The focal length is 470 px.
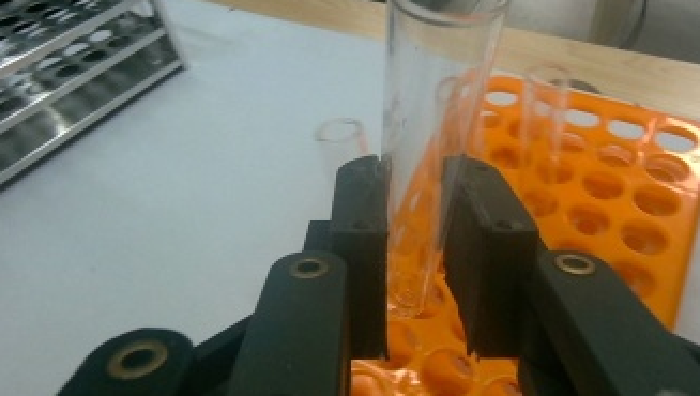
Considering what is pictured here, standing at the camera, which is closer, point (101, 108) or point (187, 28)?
point (101, 108)

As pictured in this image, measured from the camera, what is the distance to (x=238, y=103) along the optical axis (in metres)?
0.377

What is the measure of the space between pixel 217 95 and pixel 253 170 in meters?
0.106

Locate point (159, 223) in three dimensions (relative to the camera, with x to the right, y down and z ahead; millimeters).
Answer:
(-119, 16, 300)

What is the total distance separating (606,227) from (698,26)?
71.94 inches

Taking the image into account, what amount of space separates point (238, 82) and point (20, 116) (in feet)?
0.505

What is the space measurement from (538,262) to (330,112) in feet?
0.960

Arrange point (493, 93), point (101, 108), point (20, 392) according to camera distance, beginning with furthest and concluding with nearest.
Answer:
point (101, 108) → point (493, 93) → point (20, 392)

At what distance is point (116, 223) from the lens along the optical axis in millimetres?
305

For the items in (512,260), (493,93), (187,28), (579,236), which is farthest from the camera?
(187,28)

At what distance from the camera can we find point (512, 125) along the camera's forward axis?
0.802 ft

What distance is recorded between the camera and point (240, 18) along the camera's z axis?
1.583 feet

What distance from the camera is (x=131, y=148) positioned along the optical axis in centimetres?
35.8

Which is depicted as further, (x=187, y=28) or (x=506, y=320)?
(x=187, y=28)

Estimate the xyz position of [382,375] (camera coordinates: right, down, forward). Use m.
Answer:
(0.012, 0.062, 0.162)

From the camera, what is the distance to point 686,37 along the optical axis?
1.494m

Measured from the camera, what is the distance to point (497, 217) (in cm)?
7.8

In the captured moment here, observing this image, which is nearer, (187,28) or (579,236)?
(579,236)

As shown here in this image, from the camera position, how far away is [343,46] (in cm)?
41.7

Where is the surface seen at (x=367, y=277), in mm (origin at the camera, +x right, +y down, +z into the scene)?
(3, 14, 79)

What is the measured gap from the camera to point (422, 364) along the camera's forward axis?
16.3cm

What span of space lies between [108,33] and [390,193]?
377mm

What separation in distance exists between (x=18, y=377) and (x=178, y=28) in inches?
14.07
